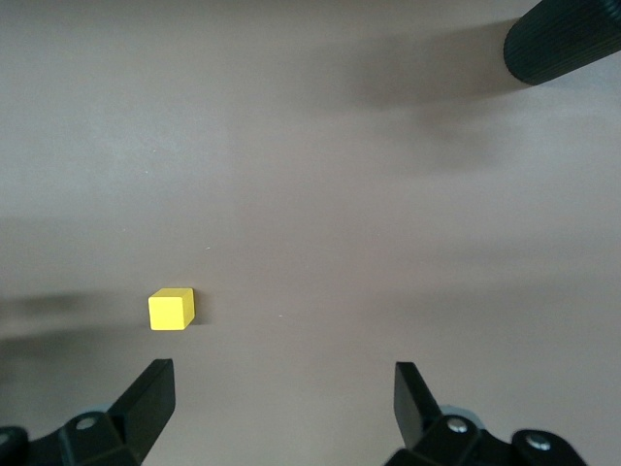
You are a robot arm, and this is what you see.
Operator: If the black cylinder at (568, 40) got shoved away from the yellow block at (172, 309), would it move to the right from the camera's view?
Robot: Yes.
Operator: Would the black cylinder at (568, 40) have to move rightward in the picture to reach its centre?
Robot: No.
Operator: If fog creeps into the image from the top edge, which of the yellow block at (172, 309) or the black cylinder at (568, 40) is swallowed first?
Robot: The black cylinder.
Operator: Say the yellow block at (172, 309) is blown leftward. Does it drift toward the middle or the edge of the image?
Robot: The edge.
